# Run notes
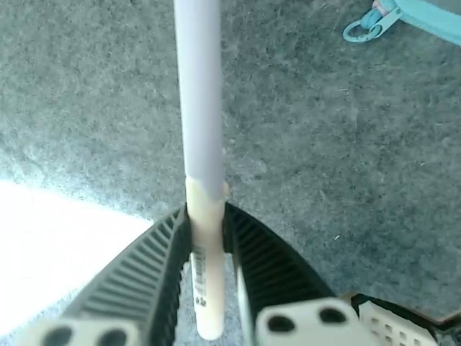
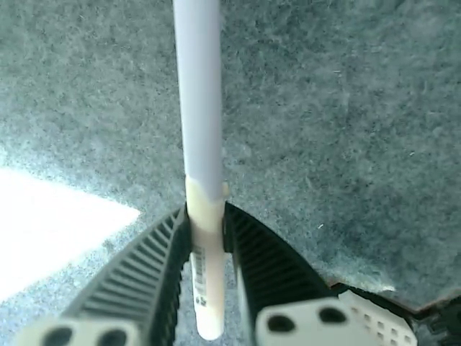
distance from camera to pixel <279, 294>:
85 millimeters
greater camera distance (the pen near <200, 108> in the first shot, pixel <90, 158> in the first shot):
pixel <90, 158> in the first shot
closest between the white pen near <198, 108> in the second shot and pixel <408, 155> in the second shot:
the white pen near <198, 108> in the second shot
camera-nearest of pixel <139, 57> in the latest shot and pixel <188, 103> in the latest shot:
pixel <188, 103> in the latest shot
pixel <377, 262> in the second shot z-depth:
231 millimeters
